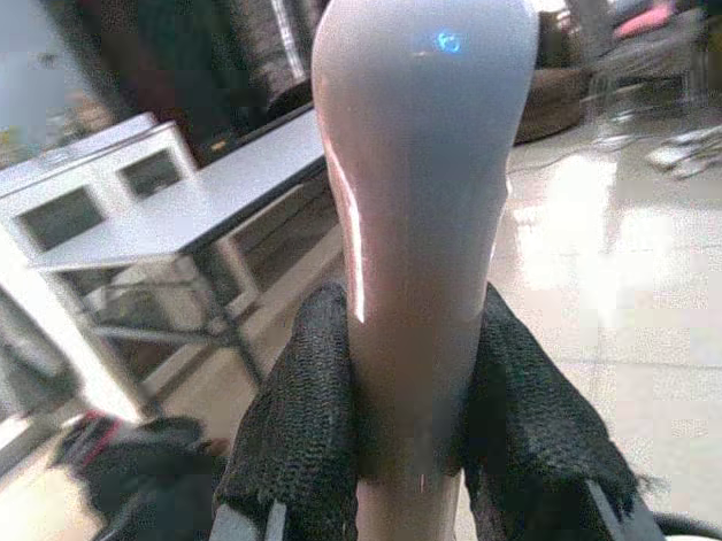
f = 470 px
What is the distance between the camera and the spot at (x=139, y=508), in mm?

904

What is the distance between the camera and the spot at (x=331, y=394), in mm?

64

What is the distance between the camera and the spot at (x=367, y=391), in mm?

69

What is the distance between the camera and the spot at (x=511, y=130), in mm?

62

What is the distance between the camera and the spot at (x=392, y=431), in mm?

70

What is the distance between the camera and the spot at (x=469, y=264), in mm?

61

